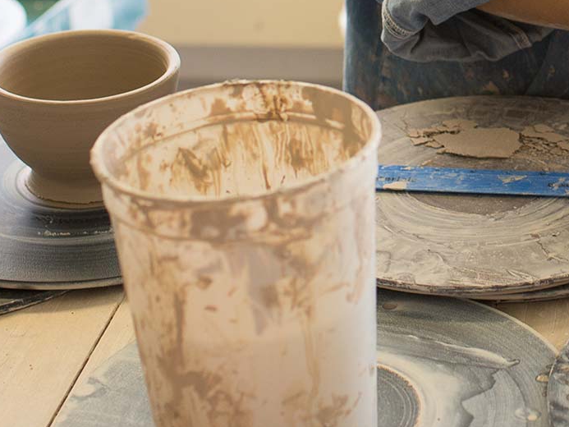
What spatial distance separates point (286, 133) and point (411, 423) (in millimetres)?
266

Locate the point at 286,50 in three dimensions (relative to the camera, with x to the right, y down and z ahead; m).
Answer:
(0.01, -0.51, 4.04)

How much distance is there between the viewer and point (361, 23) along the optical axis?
6.10 feet

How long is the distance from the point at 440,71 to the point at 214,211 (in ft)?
3.16

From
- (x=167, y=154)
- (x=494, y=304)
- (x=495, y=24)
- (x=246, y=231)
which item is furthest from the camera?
(x=495, y=24)

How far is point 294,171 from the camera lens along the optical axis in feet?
3.67

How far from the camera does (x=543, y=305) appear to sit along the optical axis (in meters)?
1.28

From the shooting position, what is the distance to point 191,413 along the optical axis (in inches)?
39.4

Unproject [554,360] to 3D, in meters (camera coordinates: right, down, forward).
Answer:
(0.24, 0.13, 1.16)

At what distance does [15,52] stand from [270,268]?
0.73 m

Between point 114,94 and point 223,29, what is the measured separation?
8.16ft

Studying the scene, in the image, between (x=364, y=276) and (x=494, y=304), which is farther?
(x=494, y=304)

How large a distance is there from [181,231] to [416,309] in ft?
1.36

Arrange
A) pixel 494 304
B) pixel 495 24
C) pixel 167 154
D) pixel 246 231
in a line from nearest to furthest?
pixel 246 231 < pixel 167 154 < pixel 494 304 < pixel 495 24

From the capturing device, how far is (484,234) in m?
1.36

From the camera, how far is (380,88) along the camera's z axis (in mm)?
1900

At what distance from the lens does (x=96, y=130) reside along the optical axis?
4.74 feet

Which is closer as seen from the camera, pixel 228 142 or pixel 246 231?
pixel 246 231

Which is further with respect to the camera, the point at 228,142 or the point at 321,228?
the point at 228,142

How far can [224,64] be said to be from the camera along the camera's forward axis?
13.4 feet

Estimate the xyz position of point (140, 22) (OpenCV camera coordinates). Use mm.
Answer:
(-364, -486, 3321)

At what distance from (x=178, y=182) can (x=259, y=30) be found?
2.90 metres

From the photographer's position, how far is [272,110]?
109 cm
